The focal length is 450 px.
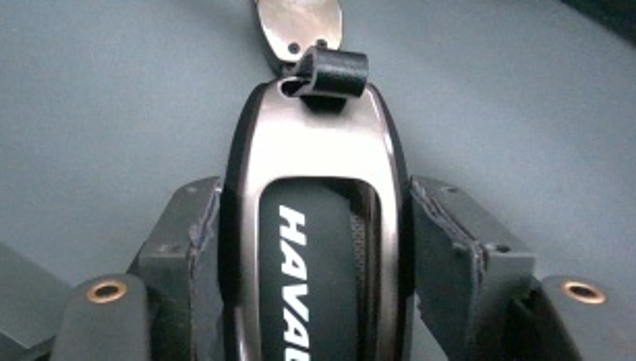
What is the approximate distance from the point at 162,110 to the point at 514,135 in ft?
0.301

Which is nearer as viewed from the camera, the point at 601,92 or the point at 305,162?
the point at 305,162

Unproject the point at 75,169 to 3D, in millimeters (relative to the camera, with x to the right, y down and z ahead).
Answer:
(-61, -3, 108)

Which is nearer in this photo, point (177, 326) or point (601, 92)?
point (177, 326)

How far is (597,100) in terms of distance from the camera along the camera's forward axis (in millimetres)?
127

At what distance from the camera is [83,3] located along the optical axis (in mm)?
114

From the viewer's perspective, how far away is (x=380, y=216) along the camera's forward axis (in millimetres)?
88

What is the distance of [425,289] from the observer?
0.087 metres

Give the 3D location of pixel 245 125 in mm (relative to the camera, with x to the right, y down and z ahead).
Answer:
(-15, -11, 91)

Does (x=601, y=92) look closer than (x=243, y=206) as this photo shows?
No

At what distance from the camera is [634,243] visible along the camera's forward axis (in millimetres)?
122

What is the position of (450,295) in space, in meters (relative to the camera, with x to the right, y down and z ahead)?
(0.022, 0.019, 0.078)

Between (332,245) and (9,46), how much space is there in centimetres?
9.9

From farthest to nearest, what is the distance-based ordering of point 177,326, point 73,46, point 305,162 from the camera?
point 73,46, point 305,162, point 177,326

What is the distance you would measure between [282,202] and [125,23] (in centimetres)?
6.9

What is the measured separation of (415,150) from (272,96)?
0.146 feet

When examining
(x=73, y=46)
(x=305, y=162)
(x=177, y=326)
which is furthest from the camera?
(x=73, y=46)

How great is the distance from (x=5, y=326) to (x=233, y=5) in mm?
99

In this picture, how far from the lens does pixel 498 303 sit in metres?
0.071

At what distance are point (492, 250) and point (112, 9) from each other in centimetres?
10.8

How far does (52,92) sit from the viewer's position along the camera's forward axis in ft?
0.361

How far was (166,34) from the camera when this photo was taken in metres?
0.116

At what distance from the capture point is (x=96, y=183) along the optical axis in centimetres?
10.8
